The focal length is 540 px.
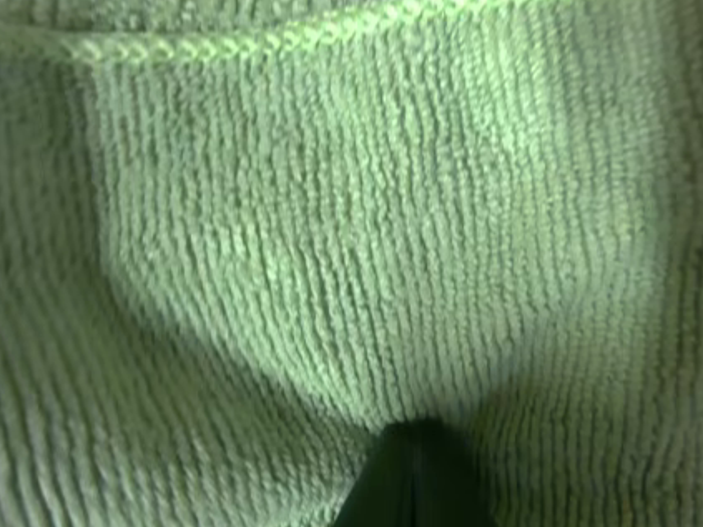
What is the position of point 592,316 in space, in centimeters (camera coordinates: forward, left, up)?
(8.2, -3.8, -0.8)

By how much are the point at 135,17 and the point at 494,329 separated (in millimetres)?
78

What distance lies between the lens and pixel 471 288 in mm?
88

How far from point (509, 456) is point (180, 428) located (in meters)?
0.06

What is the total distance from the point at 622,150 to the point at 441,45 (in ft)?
0.11

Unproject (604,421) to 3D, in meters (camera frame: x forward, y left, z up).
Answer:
(0.080, -0.039, -0.025)

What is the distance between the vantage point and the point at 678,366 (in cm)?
7.8

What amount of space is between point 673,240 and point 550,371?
28 mm

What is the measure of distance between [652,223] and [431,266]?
3.5cm

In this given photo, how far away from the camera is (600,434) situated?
8.1 cm

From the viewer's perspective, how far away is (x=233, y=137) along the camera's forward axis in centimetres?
9.2

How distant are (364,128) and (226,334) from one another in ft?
0.14

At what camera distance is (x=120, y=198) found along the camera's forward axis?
94 mm

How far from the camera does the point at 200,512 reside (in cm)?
9.1

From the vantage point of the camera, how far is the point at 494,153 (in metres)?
0.09

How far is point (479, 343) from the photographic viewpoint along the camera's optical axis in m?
0.09

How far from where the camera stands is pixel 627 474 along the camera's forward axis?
8.1 cm

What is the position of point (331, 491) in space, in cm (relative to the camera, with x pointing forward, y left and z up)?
(9.3, 0.3, -3.9)
